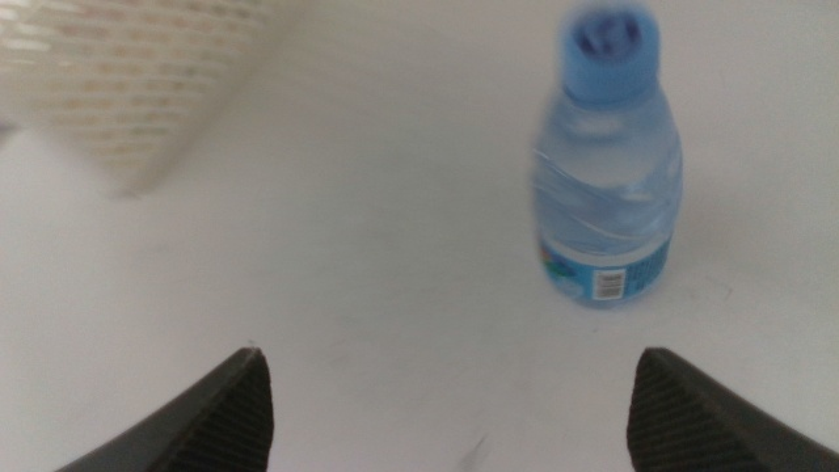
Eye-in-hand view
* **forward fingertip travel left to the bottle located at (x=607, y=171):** 11.7 cm.
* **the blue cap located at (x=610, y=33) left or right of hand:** Right.
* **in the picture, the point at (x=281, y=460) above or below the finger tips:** Below.
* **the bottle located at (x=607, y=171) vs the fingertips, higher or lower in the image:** Higher.
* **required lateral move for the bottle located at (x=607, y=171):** Right.
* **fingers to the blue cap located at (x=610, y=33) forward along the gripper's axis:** 10.1 cm.
